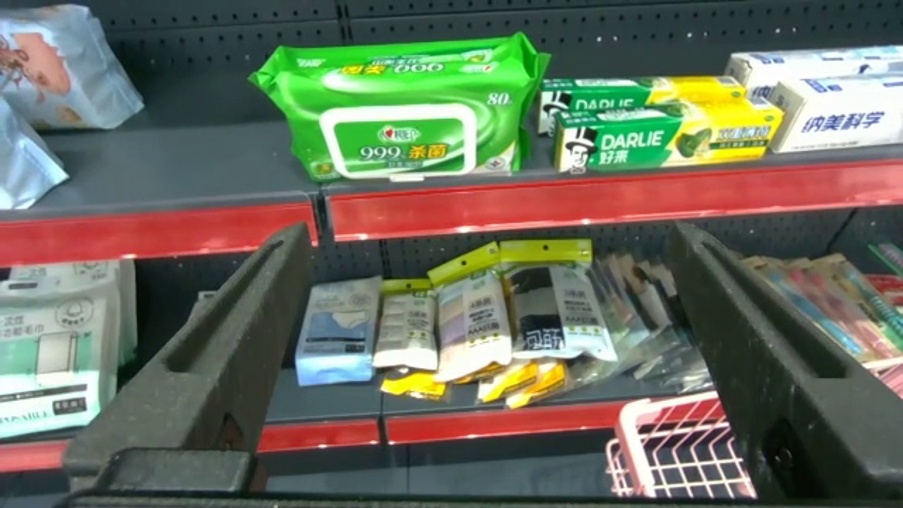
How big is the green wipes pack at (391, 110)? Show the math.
Physical size ≈ 17.7 cm
Edge pixels: (287, 116), (530, 103)
Size in pixels = √((530 - 287)² + (116 - 103)²) = 243 px
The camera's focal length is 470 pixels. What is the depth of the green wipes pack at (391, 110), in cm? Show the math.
Distance = focal length · physical size / size in pixels = 470 · 17.7 / 243 = 34.2 cm
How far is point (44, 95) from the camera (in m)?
0.46
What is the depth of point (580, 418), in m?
0.70
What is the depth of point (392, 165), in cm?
37.9
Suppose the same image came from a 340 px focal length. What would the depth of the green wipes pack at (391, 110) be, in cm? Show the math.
Distance = focal length · physical size / size in pixels = 340 · 17.7 / 243 = 24.8 cm
